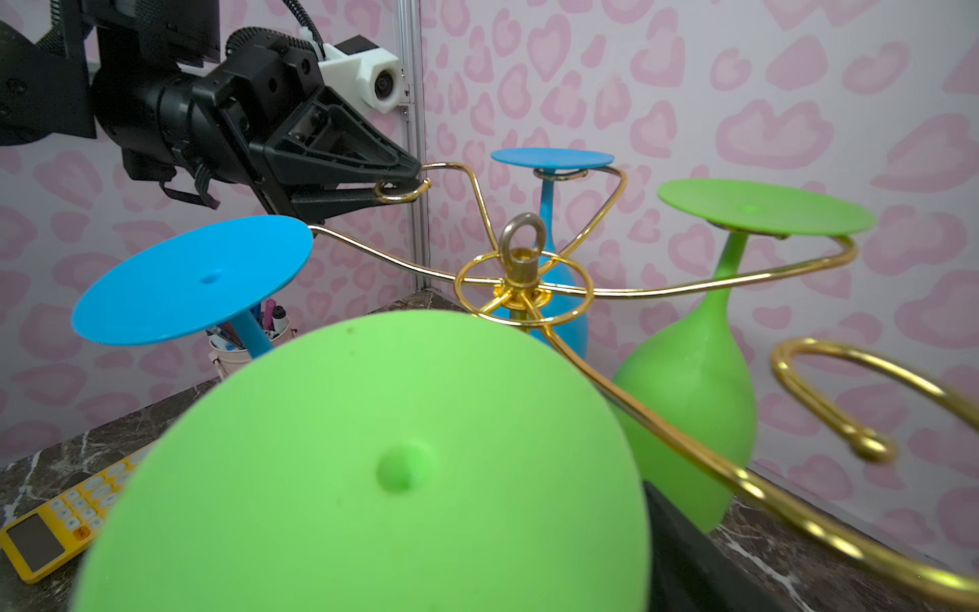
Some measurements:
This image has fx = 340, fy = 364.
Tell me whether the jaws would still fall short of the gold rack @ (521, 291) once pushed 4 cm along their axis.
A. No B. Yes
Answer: B
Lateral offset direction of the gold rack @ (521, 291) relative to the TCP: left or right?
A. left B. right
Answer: B
